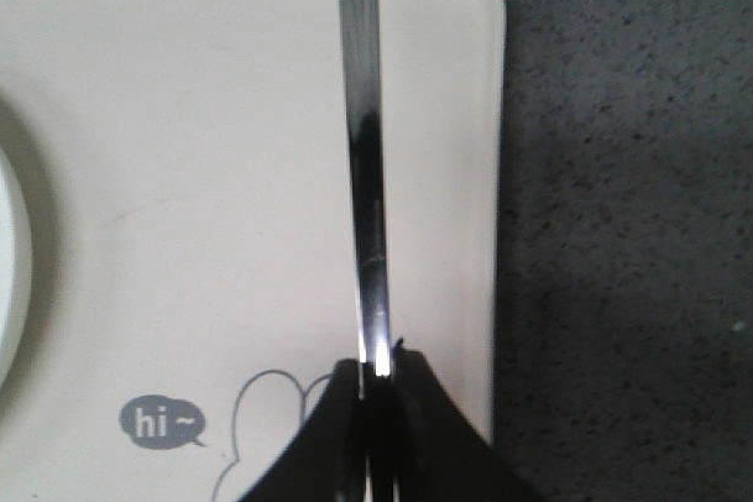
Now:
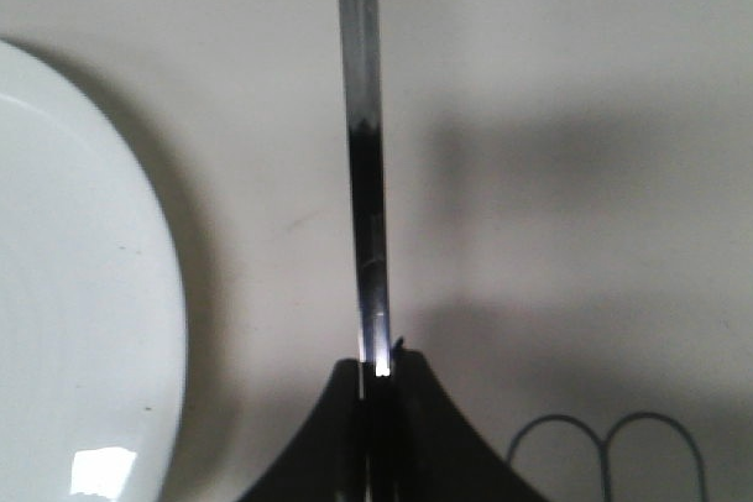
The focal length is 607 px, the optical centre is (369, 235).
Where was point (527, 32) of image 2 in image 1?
[301, 88]
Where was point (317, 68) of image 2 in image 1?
[150, 102]
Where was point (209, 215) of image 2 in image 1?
[62, 205]
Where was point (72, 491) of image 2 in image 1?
out of view
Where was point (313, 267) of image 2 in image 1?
[127, 249]
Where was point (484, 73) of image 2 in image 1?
[266, 116]
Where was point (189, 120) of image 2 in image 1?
[58, 134]
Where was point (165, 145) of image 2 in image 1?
[39, 150]
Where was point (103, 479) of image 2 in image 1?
out of view
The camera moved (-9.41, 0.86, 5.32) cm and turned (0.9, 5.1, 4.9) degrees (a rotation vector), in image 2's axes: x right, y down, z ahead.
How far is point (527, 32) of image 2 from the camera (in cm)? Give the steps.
Same point in image 1: (301, 88)
Lens distortion: small
With the camera's turn undone = (301, 88) rotated by (-0.9, -5.1, -4.9) degrees = (234, 105)
Shift in x = 234 - 527 = -293 px
Pixels from centre = 234 - 369 = -135 px
Depth = (focal length * move right - pixels from centre * move ahead) / shift = (607 * (-9.41) - (-135) * 5.32) / (-293) = (-5711.87 - (-718.2)) / (-293) = -4993.67 / (-293) = 17.0 cm
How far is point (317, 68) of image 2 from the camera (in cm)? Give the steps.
Same point in image 1: (150, 102)
Lens distortion: small
With the camera's turn undone = (150, 102) rotated by (-0.9, -5.1, -4.9) degrees = (77, 129)
Shift in x = 77 - 317 = -240 px
Pixels from centre = 77 - 369 = -292 px
Depth = (focal length * move right - pixels from centre * move ahead) / shift = (607 * (-9.41) - (-292) * 5.32) / (-240) = (-5711.87 - (-1553.44)) / (-240) = -4158.43 / (-240) = 17.3 cm
